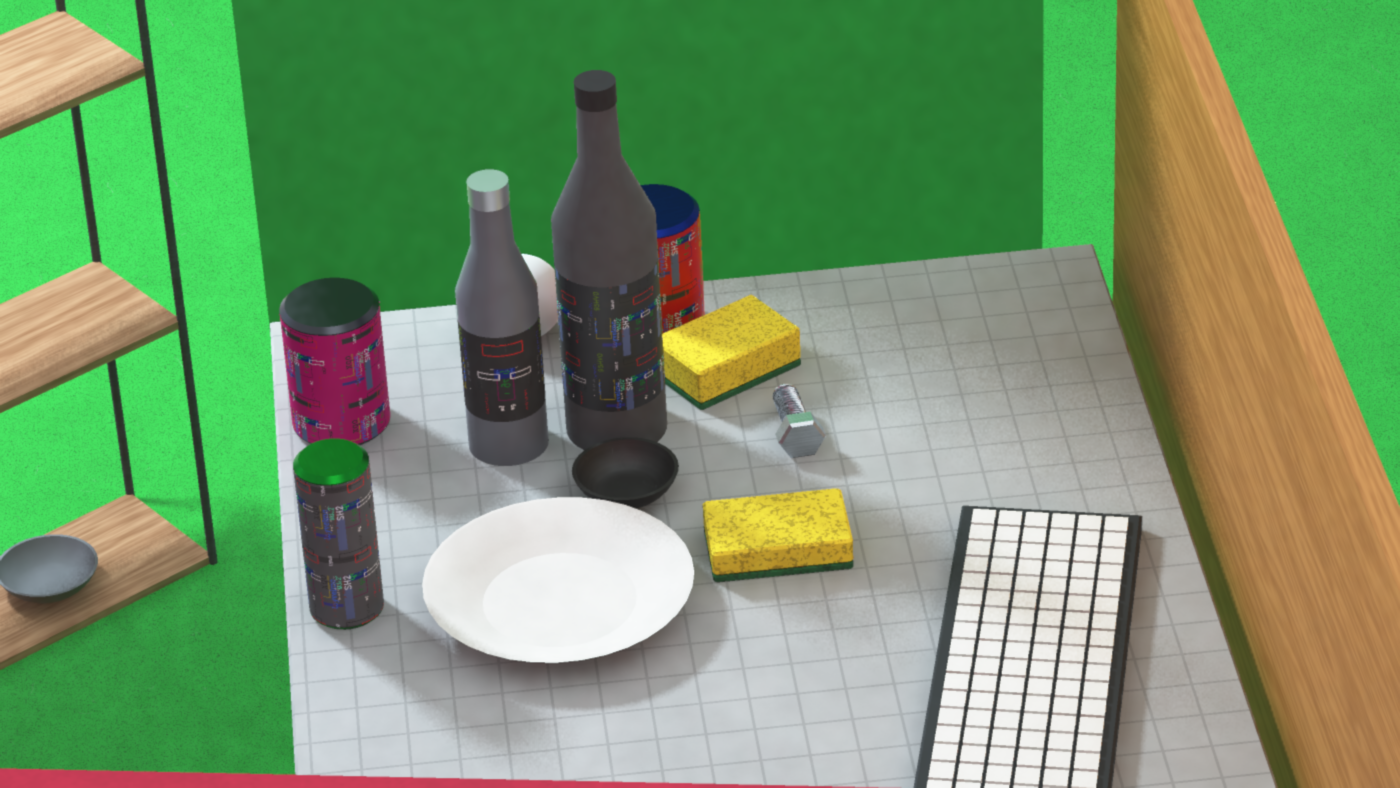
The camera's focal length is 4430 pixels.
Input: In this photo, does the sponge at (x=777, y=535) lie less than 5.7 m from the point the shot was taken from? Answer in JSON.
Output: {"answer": true}
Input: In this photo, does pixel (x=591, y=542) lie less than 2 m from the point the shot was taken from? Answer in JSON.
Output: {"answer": false}
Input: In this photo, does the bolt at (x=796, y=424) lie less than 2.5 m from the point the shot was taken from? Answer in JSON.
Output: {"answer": false}
